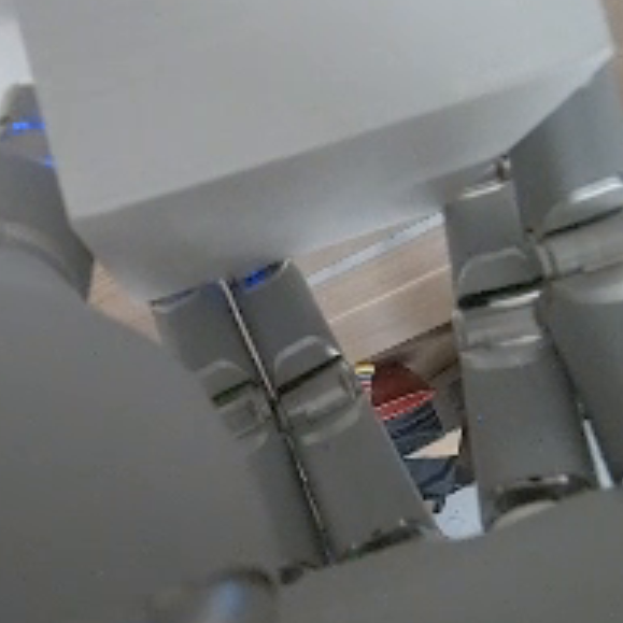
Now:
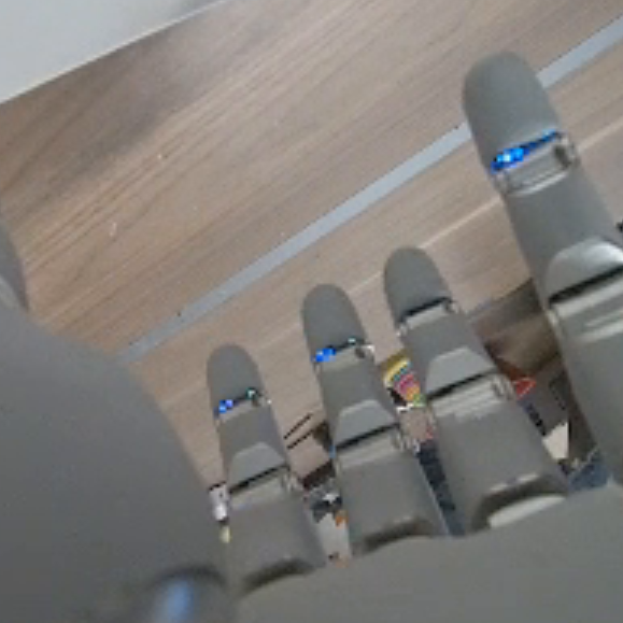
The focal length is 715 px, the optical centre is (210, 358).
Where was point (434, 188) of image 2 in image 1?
[371, 273]
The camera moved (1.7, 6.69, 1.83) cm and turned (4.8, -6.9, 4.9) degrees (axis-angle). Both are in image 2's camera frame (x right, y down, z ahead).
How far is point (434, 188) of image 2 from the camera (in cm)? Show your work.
In image 1: (371, 273)
Lens distortion: small, but non-square pixels can throw off triangulation
Depth: about 40.1 cm
